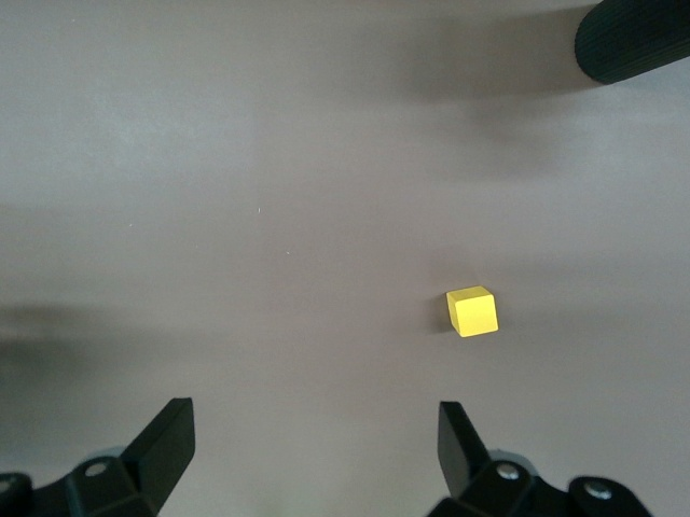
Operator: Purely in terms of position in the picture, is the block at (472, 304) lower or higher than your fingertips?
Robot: higher
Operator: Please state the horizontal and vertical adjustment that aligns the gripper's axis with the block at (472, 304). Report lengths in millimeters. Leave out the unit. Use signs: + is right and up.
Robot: (173, -39)
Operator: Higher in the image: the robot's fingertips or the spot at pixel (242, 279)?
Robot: the spot at pixel (242, 279)
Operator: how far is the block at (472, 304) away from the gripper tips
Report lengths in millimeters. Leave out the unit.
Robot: 403
